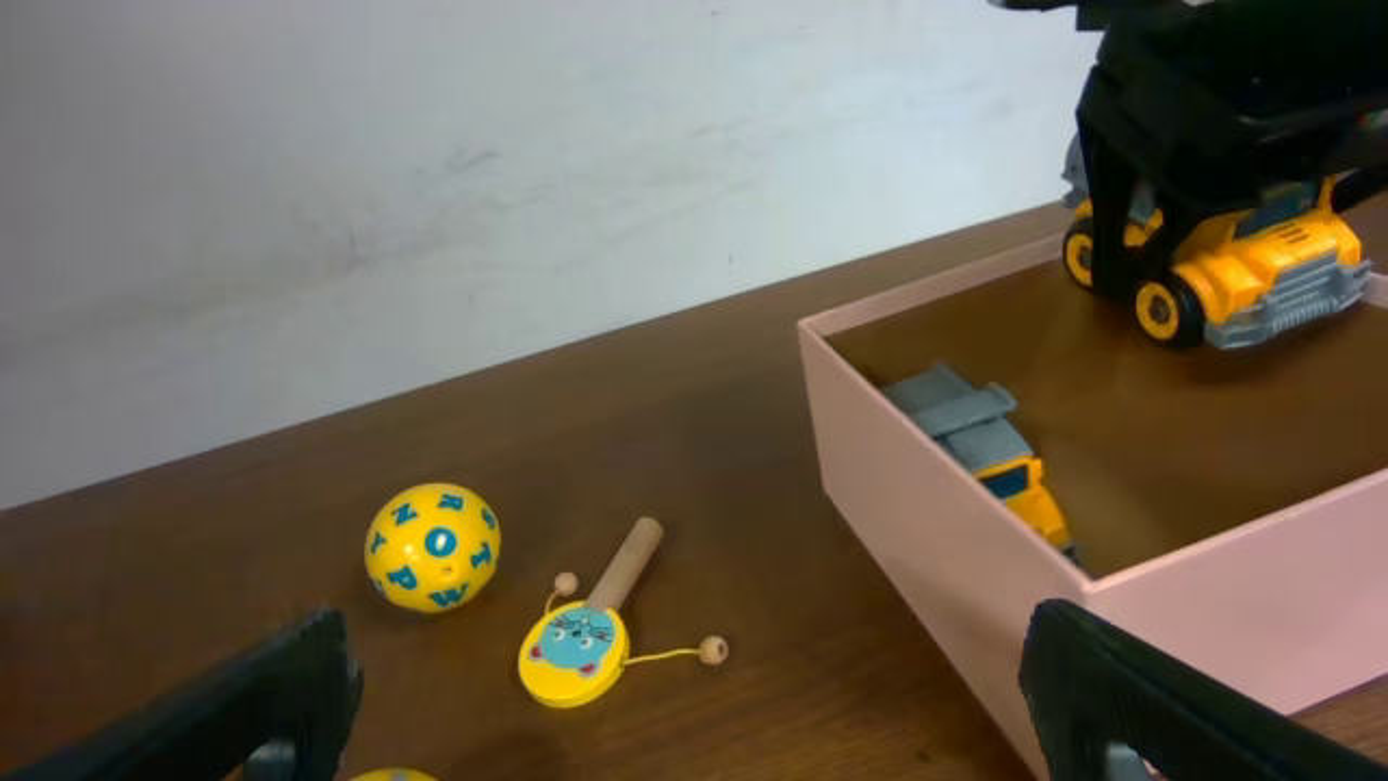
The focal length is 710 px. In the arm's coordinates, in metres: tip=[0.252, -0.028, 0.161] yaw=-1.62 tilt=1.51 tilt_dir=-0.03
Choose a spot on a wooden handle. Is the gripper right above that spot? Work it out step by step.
Wooden handle: pixel (634, 554)
Where the gripper would land: below the image
Offset right in the image ~ -0.066 m
Offset up in the image ~ 0.198 m
Image right, in the arm's axes = (cos(yaw), sin(yaw)) = (cos(-1.62), sin(-1.62)) = (-0.049, -0.999)
Image up, in the arm's axes = (-sin(yaw), cos(yaw)) = (0.999, -0.049)
Move = offset right * image right + offset up * image up = -0.066 * (-0.049, -0.999) + 0.198 * (0.999, -0.049) = (0.201, 0.056) m
New position = tip + move = (0.252, -0.028) + (0.201, 0.056) = (0.453, 0.028) m
Distance to move = sqrt(0.201**2 + 0.056**2) = 0.209 m
Lined up (within 0.02 m)? 0.209 >= 0.02, so no
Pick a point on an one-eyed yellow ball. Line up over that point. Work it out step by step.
One-eyed yellow ball: pixel (437, 530)
Where the gripper would land: below the image
Offset right in the image ~ -0.150 m
Offset up in the image ~ 0.189 m
Image right, in the arm's axes = (cos(yaw), sin(yaw)) = (cos(-1.62), sin(-1.62)) = (-0.049, -0.999)
Image up, in the arm's axes = (-sin(yaw), cos(yaw)) = (0.999, -0.049)
Move = offset right * image right + offset up * image up = -0.150 * (-0.049, -0.999) + 0.189 * (0.999, -0.049) = (0.196, 0.141) m
New position = tip + move = (0.252, -0.028) + (0.196, 0.141) = (0.448, 0.113) m
Distance to move = sqrt(0.196**2 + 0.141**2) = 0.241 m
Lined up already (within 0.02 m)? 0.241 >= 0.02, so no
